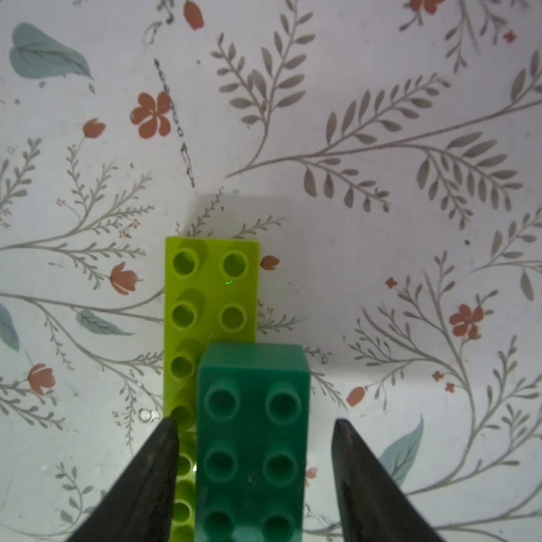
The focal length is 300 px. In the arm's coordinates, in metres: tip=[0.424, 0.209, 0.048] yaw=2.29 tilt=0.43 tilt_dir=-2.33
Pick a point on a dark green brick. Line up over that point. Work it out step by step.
Dark green brick: pixel (253, 390)
Going straight down, the gripper lands at: (257, 438)
Gap right in the image ~ -0.001 m
Gap up in the image ~ 0.019 m
Image right, in the arm's axes = (cos(yaw), sin(yaw)) = (cos(2.29), sin(2.29)) = (-0.659, 0.752)
Image up, in the arm's axes = (-sin(yaw), cos(yaw)) = (-0.752, -0.659)
Move = gap right * image right + gap up * image up = -0.001 * (-0.659, 0.752) + 0.019 * (-0.752, -0.659) = (-0.014, -0.013) m
New position = tip + move = (0.424, 0.209) + (-0.014, -0.013) = (0.410, 0.196) m
Distance to move = sqrt((-0.014)**2 + (-0.013)**2) = 0.019 m
Lined up already (within 0.02 m)? 0.019 < 0.02, so yes
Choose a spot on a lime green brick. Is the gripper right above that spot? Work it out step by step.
Lime green brick: pixel (211, 287)
Going straight down, the gripper lands at: (257, 438)
Gap right in the image ~ -0.016 m
Gap up in the image ~ 0.043 m
Image right, in the arm's axes = (cos(yaw), sin(yaw)) = (cos(2.29), sin(2.29)) = (-0.659, 0.752)
Image up, in the arm's axes = (-sin(yaw), cos(yaw)) = (-0.752, -0.659)
Move = gap right * image right + gap up * image up = -0.016 * (-0.659, 0.752) + 0.043 * (-0.752, -0.659) = (-0.022, -0.040) m
New position = tip + move = (0.424, 0.209) + (-0.022, -0.040) = (0.402, 0.169) m
Distance to move = sqrt((-0.022)**2 + (-0.040)**2) = 0.046 m
Lined up (within 0.02 m)? 0.046 >= 0.02, so no
